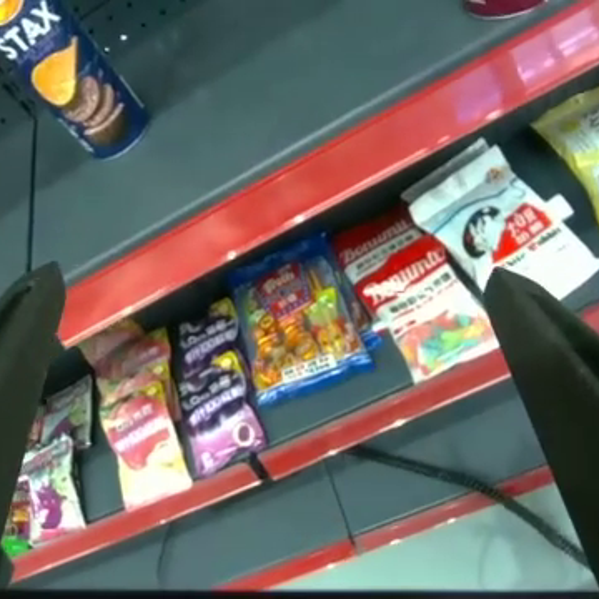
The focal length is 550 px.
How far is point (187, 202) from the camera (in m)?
0.395
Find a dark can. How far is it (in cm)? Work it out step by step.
Position in the image: (32, 30)
Opposite edges: (28, 86), (88, 36)
Span in pixels = sqrt((88 - 28)^2 + (86 - 36)^2) = 78 px
Real span: about 6.1 cm
Depth = focal length * real span / span in pixels = 550 * 6.1 / 78 = 43.0 cm
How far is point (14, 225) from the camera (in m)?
0.511
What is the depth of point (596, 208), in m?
0.678
